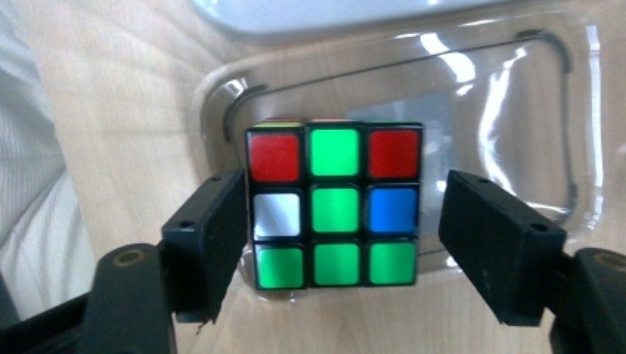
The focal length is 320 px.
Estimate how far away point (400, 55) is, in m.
0.154
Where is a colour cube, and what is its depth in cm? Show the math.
Pixel: (332, 167)
Endpoints: (250, 205), (418, 205)
Apparent size = 418 - 250 = 168 px
Physical size ≈ 4.5 cm
Depth = focal length · physical size / apparent size = 320 · 4.5 / 168 = 8.6 cm
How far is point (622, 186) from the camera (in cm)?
17.1
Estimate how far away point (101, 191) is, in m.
0.161
